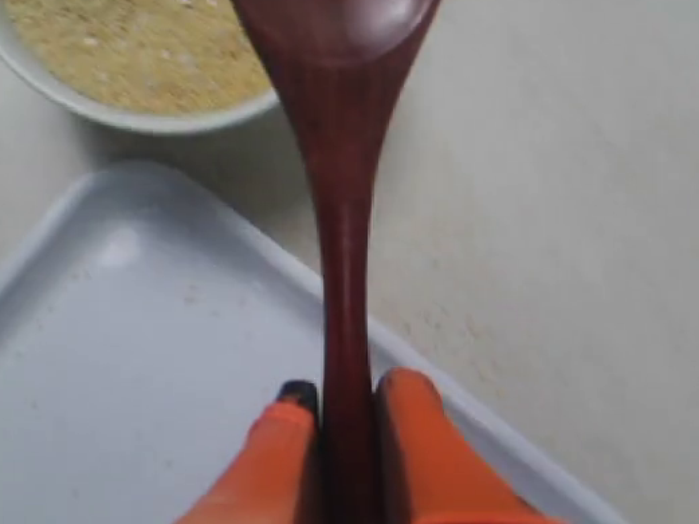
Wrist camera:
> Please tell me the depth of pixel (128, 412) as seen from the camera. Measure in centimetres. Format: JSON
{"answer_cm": 23.5}
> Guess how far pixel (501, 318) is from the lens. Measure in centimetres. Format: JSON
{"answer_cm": 26.3}
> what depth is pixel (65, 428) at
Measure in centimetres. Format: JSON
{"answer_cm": 23.1}
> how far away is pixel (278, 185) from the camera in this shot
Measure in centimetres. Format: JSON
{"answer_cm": 25.8}
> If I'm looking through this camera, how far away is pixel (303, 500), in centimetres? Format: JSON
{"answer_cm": 8.7}
